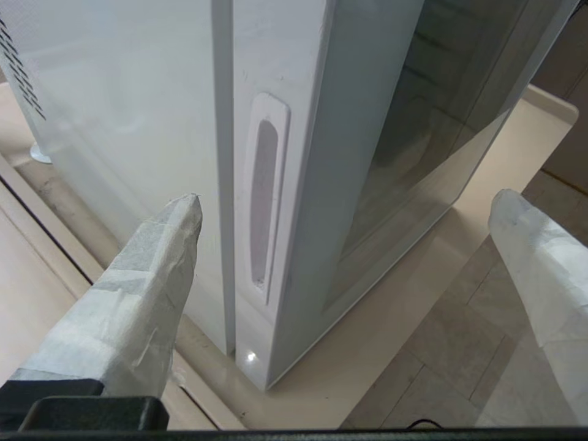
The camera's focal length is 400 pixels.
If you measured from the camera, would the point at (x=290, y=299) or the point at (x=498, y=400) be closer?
the point at (x=290, y=299)
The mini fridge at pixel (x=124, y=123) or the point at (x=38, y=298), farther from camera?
the point at (x=38, y=298)
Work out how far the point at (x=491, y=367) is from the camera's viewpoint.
approx. 1424 mm
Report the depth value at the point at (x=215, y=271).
approx. 282 mm
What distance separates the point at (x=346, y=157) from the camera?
approx. 193 mm
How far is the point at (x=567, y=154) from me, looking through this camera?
approx. 2060 mm
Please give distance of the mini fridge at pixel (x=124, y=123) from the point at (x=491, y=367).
approx. 1554 mm
